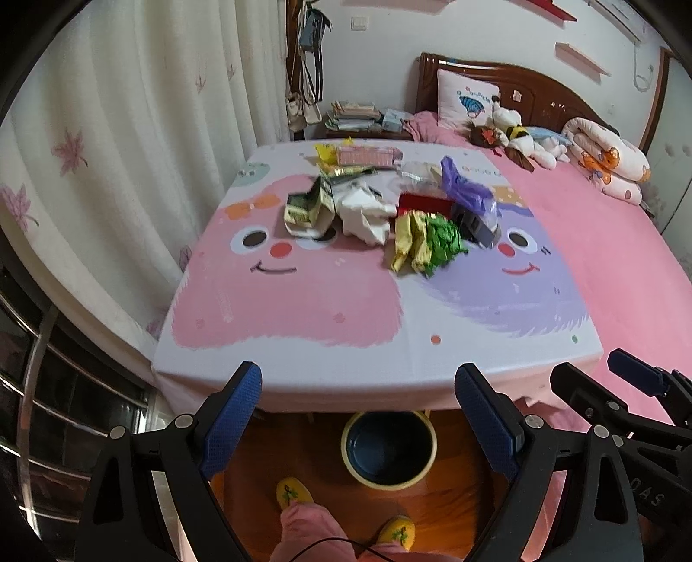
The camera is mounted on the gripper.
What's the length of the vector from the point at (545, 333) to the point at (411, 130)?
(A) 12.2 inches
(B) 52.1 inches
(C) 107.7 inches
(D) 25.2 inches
B

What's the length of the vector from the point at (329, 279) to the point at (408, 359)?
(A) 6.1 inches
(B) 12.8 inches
A

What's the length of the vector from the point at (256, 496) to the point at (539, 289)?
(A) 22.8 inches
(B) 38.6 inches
B

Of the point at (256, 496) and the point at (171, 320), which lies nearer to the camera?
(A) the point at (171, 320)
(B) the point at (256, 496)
A

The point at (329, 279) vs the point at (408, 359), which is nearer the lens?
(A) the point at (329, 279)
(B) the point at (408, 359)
B

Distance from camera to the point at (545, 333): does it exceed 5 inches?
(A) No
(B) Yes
B

